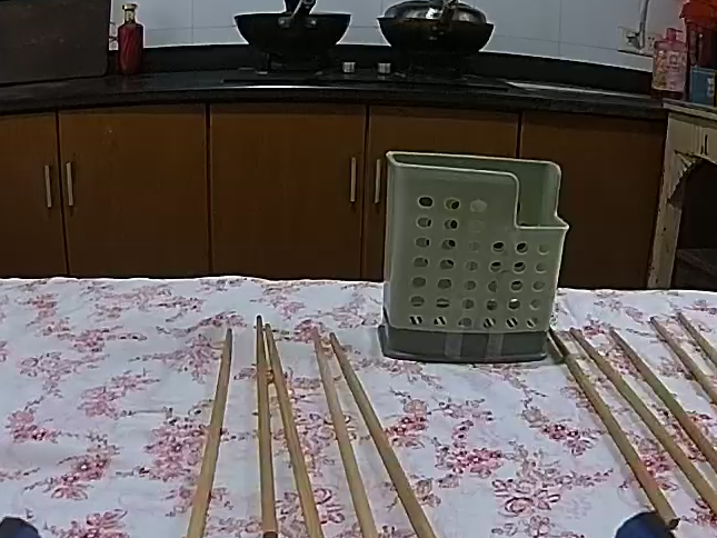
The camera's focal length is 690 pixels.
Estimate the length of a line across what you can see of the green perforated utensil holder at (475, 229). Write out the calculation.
Actual size ≈ 13.2 cm
Opposite edges: (385, 255), (560, 261)
Size in the image = √((560 − 385)² + (261 − 255)²) = 175 px
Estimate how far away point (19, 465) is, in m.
0.361
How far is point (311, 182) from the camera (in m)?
1.652
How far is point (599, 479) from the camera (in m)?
0.372
